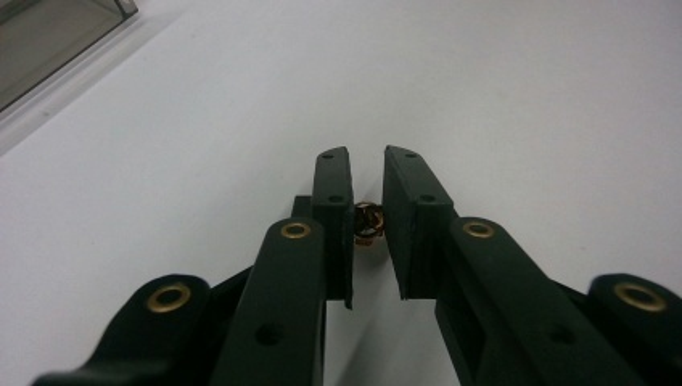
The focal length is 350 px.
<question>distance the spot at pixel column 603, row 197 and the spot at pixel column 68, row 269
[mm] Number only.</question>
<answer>174</answer>
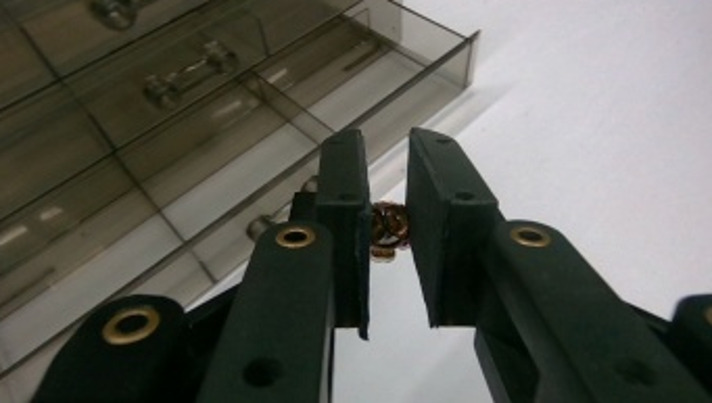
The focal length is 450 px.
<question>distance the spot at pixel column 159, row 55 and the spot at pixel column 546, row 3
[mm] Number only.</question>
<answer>222</answer>
